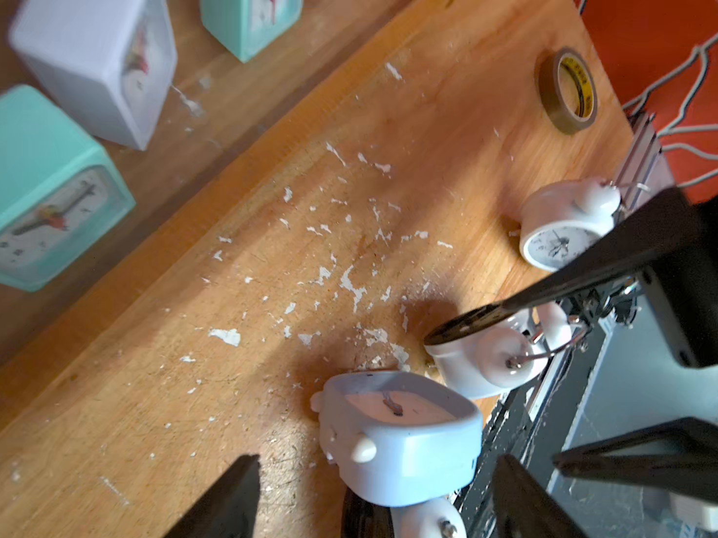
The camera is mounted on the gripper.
lateral and vertical end effector move to the light-blue square alarm clock near (13, 192): 122 mm to the left, then 64 mm up
the light-blue square alarm clock near (13, 192) z-depth: 111 mm
